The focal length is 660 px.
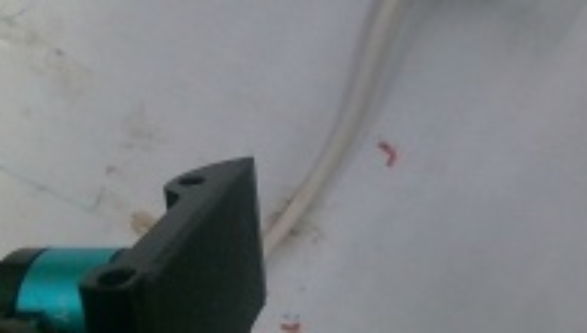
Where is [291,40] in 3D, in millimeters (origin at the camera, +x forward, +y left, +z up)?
(271, -1, 50)

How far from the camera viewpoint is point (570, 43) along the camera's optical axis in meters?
0.249

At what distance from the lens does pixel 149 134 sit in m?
0.295

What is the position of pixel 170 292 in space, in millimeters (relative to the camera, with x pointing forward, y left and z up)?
(83, 14, -15)

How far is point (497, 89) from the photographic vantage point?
260 millimetres

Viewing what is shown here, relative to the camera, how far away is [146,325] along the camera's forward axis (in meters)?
0.078

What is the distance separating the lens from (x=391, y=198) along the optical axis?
28.3 centimetres

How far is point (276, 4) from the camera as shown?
26.8cm

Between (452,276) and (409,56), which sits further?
(452,276)

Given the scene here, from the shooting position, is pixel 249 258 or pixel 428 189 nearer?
pixel 249 258

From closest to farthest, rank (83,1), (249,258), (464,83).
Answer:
(249,258)
(464,83)
(83,1)

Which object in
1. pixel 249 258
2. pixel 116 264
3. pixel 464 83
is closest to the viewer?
pixel 116 264

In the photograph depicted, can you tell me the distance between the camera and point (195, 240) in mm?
90

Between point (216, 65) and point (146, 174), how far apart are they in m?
0.058

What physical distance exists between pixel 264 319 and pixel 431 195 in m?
0.099

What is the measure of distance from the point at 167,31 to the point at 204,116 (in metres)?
0.036

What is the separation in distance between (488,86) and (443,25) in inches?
1.21

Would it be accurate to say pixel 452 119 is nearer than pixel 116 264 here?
No

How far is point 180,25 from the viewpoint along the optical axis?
0.278 m

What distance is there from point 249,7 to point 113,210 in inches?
4.31

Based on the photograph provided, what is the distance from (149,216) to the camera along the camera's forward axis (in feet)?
1.006

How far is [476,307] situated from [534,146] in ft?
0.262

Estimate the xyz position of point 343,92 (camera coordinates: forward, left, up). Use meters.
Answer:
(0.273, -0.021, 0.030)
